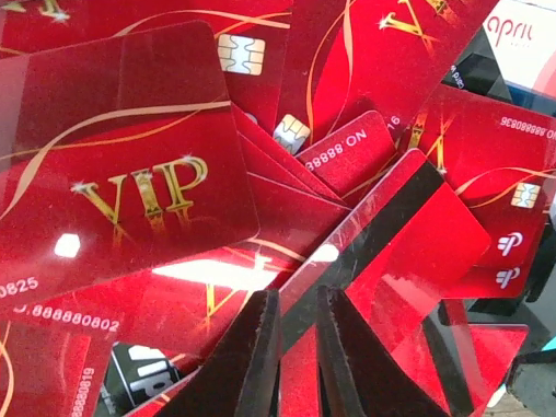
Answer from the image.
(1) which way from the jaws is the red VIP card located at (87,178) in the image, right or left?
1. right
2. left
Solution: 2.
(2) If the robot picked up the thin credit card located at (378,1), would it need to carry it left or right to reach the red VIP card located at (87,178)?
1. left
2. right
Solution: 1.
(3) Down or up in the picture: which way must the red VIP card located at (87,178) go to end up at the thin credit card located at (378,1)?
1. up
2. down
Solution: 1.
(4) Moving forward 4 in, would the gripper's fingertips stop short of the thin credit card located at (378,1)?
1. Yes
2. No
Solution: 2.
